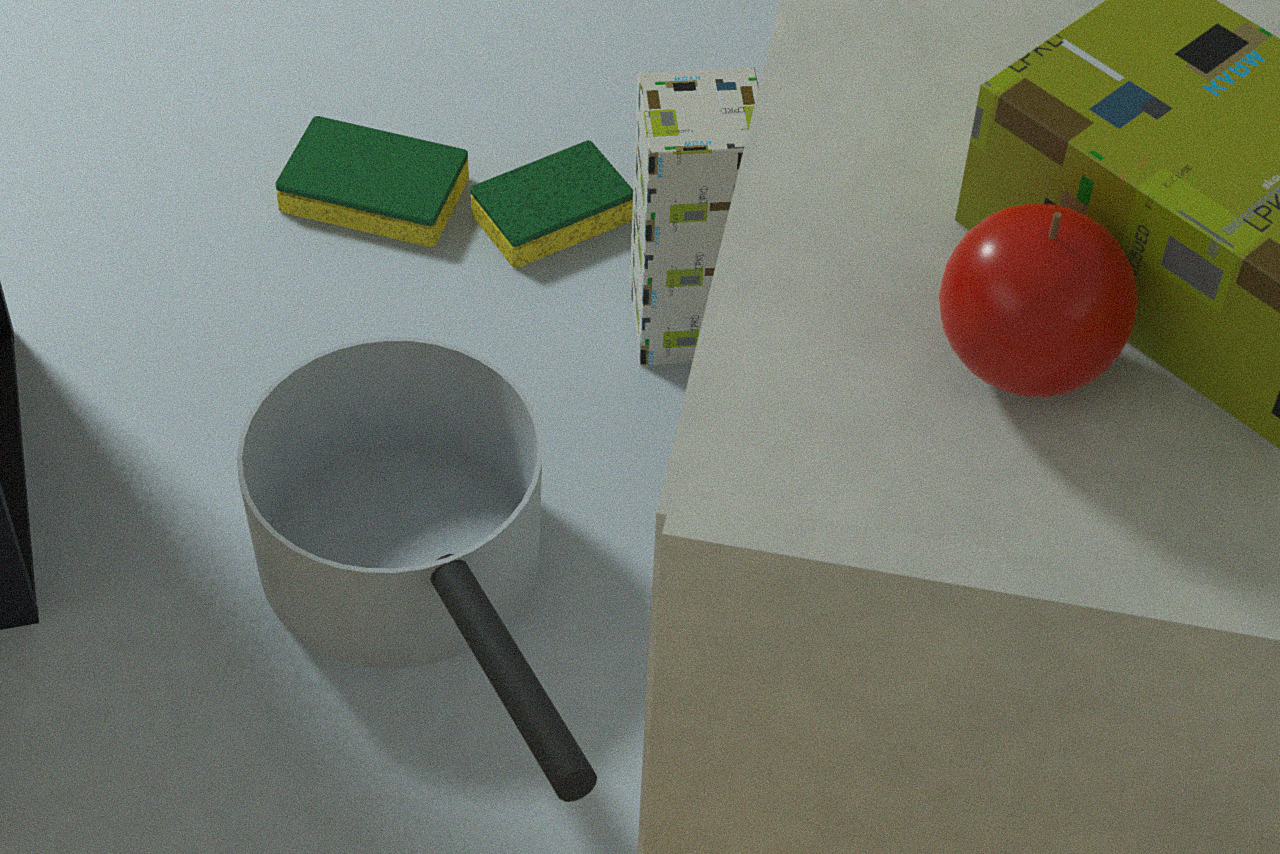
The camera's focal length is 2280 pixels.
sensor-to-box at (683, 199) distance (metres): 1.33
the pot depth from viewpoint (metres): 1.37
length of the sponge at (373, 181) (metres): 0.12
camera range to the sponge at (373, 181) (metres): 1.51
